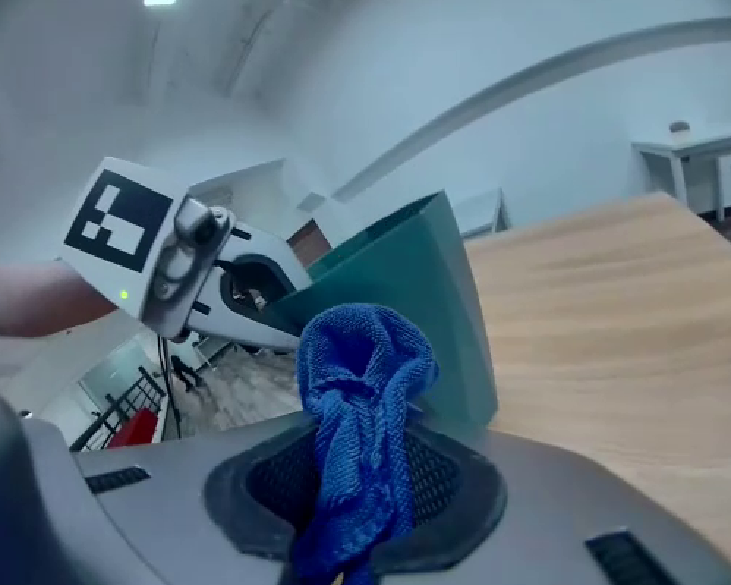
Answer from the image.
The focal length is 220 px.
range to the crumpled blue microfibre cloth @ (358, 398): 0.09 metres
the surface at (223, 409) range from camera: 2.48 metres
the surface at (207, 156) z distance from camera: 1.73 metres
distance between the surface at (188, 120) and the crumpled blue microfibre cloth @ (358, 398): 2.97 metres
